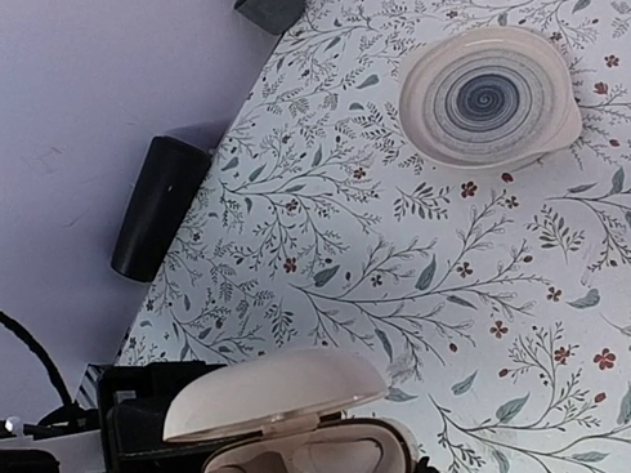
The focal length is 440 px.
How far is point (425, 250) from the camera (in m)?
0.39
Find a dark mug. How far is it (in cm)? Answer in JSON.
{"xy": [269, 0], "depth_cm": 61.5}
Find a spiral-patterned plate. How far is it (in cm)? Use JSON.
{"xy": [487, 102], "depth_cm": 38.8}
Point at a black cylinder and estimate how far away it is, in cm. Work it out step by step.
Pixel: (175, 166)
Edges: (131, 277), (184, 143)
Apparent span = √((184 − 131)² + (277 − 143)²) = 144 px
Real span ≈ 21.1 cm
Depth = focal length × real span / apparent span = 440 × 21.1 / 144 = 64.5 cm
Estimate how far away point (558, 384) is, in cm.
28.6
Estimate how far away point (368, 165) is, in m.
0.47
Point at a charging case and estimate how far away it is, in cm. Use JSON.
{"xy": [283, 400], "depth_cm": 8.4}
